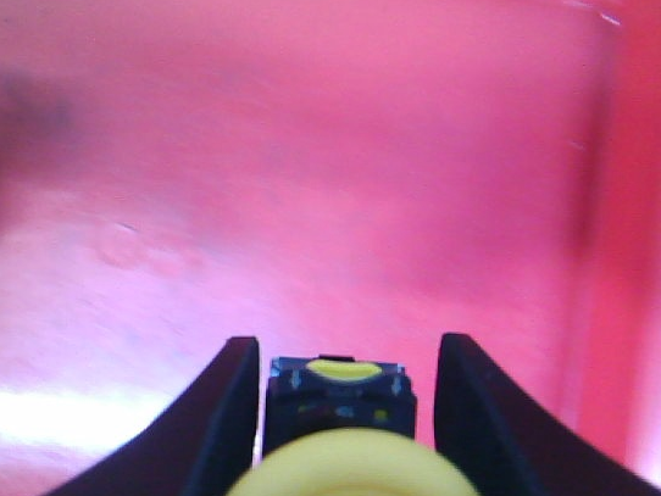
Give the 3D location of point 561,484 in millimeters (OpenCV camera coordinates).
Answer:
(26, 27, 68)

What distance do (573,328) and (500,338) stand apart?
1.09 inches

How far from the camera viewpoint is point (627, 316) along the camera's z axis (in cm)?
20.6

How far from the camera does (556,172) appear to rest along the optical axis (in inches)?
8.91

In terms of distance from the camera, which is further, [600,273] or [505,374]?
[600,273]

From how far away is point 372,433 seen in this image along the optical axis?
0.285 feet

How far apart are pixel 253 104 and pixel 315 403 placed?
164mm

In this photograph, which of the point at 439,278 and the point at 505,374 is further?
the point at 439,278

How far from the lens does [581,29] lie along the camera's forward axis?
8.74 inches

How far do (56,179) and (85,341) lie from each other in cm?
6.4

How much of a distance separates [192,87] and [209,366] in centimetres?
15.5

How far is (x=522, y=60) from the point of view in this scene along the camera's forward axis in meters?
0.225

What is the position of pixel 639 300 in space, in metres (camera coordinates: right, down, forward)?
(0.104, 0.018, 0.201)

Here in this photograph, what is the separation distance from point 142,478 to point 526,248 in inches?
7.36

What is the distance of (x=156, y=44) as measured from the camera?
0.233 meters

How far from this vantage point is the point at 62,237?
0.240m

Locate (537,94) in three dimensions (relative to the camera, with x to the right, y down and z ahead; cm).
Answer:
(7.8, -5.8, 22.5)

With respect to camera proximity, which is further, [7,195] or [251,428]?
[7,195]

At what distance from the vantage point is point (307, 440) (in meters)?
0.080

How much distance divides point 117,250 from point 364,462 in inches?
7.22

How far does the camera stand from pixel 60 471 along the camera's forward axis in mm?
246
